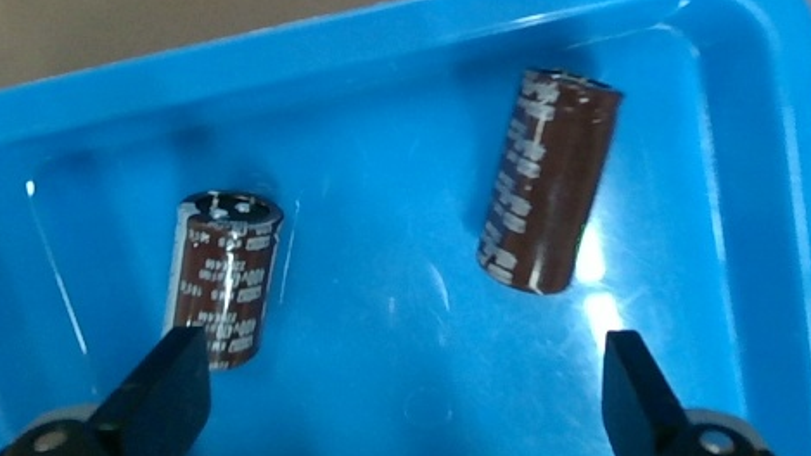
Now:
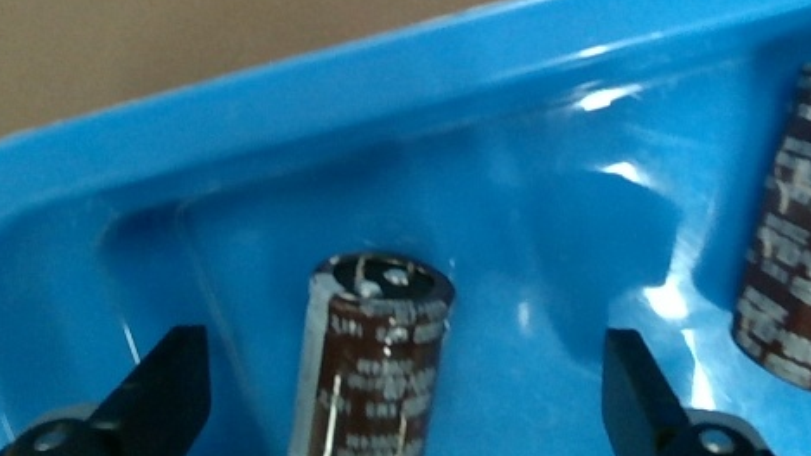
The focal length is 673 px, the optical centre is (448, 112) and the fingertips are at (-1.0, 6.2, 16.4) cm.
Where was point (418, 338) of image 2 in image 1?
[250, 246]
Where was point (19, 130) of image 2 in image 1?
out of view
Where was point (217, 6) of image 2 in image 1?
[118, 8]
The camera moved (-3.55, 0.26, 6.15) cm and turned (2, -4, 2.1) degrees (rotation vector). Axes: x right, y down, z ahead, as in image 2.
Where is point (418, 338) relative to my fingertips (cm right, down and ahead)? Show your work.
Same point in image 1: (250, 246)
Lens distortion: small
With the camera's turn undone = (250, 246) rotated by (-2, 4, -2.1) degrees = (304, 274)
Parallax in x = 304 − 418 = -114 px
Pixels from centre = 304 − 448 = -144 px
Depth = (focal length × move right − pixels from centre × move ahead) / parallax = (673 × (-3.55) − (-144) × 6.15) / (-114) = (-2389.15 − (-885.6)) / (-114) = -1503.55 / (-114) = 13.2 cm
Right of the camera = (x − centre x) × depth / focal length = (418 − 448) × 13.2 / 673 = -0.6 cm
Down from the camera = (y − centre y) × depth / focal length = (338 − 112) × 13.2 / 673 = 4.4 cm
From the fingertips = (right, down, depth) − fingertips = (-0.6, 4.4, 13.2) − (-1.0, 6.2, 16.4) = (0.4, -1.8, -3.2) cm
Between the fingers? no
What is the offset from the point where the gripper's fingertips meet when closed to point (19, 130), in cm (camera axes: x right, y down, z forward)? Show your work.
Same point in image 1: out of view, so can't triangulate
Estimated depth ≈ 15.5 cm
Right of the camera = (x − centre x) × depth / focal length = (19 − 448) × 15.5 / 673 = -9.9 cm
Down from the camera = (y − centre y) × depth / focal length = (130 − 112) × 15.5 / 673 = 0.4 cm
From the fingertips = (right, down, depth) − fingertips = (-9.9, 0.4, 15.5) − (-1.0, 6.2, 16.4) = (-8.9, -5.8, -0.9) cm
Between the fingers? no
